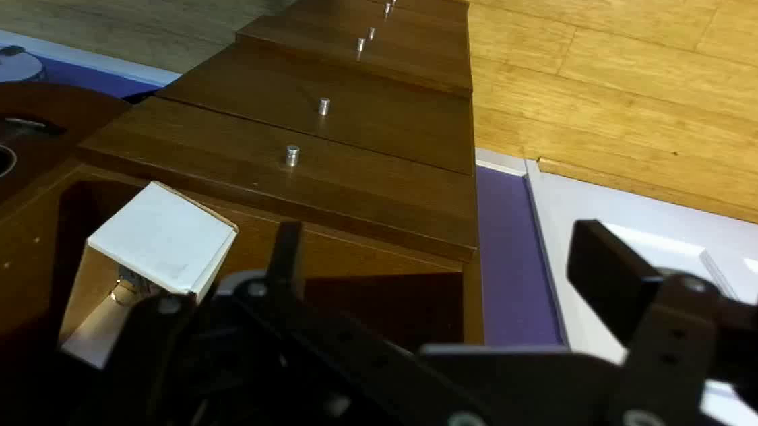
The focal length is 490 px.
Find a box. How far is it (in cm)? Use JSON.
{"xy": [155, 251], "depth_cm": 37.1}
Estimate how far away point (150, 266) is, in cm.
35.9
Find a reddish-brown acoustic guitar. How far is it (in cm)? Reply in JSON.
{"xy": [5, 130], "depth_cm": 83.6}
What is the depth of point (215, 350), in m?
0.113
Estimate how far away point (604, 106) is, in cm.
132.5
